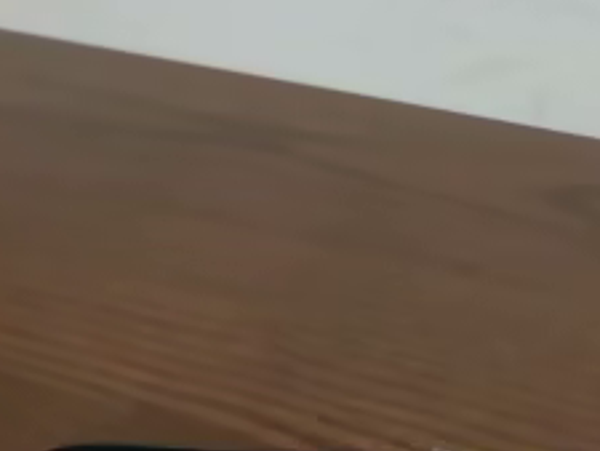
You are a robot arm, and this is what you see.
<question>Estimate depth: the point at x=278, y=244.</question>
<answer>Its depth is about 0.462 m.</answer>
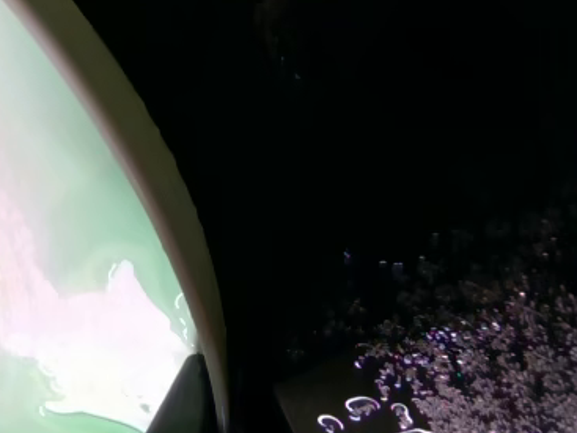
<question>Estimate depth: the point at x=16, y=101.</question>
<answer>Its depth is about 0.082 m.</answer>
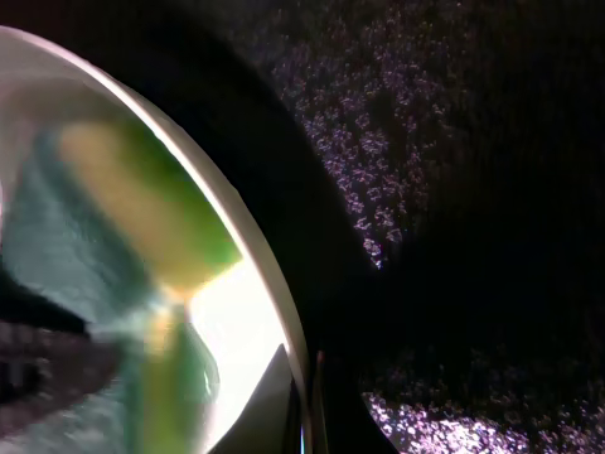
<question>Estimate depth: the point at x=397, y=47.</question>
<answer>Its depth is about 0.080 m.</answer>
